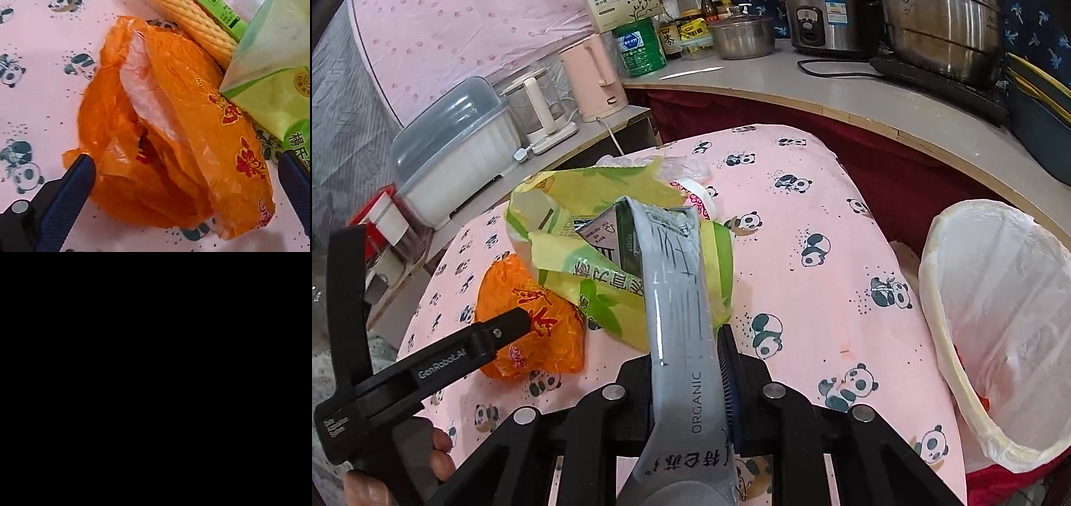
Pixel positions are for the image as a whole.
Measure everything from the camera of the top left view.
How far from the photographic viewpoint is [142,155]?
0.114m

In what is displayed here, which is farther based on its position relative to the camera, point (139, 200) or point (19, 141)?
point (19, 141)

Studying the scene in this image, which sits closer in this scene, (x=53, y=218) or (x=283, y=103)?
(x=53, y=218)

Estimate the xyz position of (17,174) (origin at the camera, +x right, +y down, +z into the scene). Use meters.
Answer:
(-0.090, 0.035, 0.143)

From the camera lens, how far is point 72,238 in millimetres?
132

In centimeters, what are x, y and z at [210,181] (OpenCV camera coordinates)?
(2.2, 2.3, 10.1)

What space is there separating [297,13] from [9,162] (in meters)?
0.201

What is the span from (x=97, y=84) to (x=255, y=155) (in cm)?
9.6

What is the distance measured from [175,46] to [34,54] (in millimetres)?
119

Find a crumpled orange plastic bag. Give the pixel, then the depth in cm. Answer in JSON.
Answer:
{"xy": [176, 129], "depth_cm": 11.0}

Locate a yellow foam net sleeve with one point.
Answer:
(176, 8)

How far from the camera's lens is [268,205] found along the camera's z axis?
0.110 metres

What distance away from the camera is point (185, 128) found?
10.8 centimetres

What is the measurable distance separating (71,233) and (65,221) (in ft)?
0.182

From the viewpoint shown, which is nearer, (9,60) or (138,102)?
(138,102)

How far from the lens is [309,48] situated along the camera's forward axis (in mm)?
97

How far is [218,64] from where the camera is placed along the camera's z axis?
0.165m

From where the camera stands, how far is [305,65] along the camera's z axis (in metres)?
0.103

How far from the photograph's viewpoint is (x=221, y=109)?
133 mm
